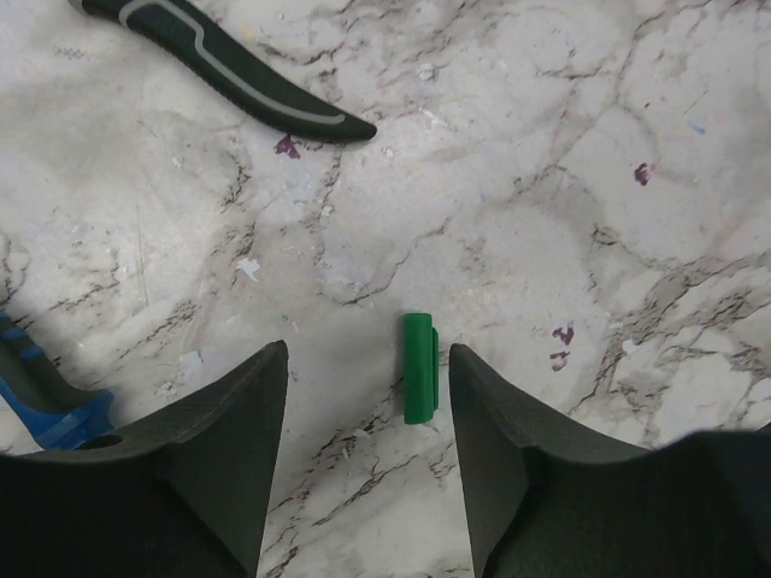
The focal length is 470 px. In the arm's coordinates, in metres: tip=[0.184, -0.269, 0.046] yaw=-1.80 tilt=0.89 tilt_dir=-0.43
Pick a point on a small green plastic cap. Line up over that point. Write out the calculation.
Small green plastic cap: at (422, 337)
Where the gripper would land: (351, 343)
Gap right in the picture: about 0.025 m
Gap up in the picture: about 0.002 m
Picture right, in the arm's axes = (cos(yaw), sin(yaw)) = (cos(-1.80), sin(-1.80)) = (-0.227, -0.974)
Picture up, in the arm's axes = (-sin(yaw), cos(yaw)) = (0.974, -0.227)
Move = gap right * picture right + gap up * picture up = 0.025 * (-0.227, -0.974) + 0.002 * (0.974, -0.227) = (-0.004, -0.025) m
New position = tip + move = (0.184, -0.269) + (-0.004, -0.025) = (0.180, -0.294) m
Length of the move = sqrt((-0.004)^2 + (-0.025)^2) = 0.025 m
Lined up to begin with (within 0.02 m)? 0.025 >= 0.02, so no
